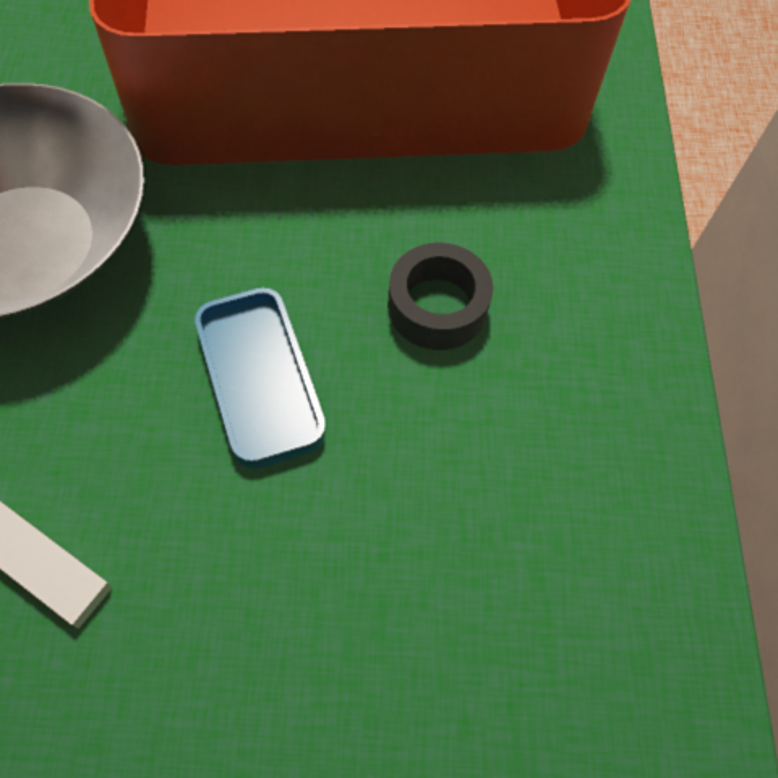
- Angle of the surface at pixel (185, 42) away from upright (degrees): 2 deg
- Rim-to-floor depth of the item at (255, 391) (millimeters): 8mm
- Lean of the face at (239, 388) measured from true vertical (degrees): 90 deg
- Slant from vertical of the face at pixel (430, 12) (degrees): 90 deg
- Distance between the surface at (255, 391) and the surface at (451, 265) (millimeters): 110mm
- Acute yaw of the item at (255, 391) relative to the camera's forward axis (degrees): 24 deg
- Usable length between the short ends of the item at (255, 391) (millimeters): 79mm
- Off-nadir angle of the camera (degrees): 27 deg
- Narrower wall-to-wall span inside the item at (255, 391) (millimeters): 37mm
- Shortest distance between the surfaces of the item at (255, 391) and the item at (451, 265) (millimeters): 47mm
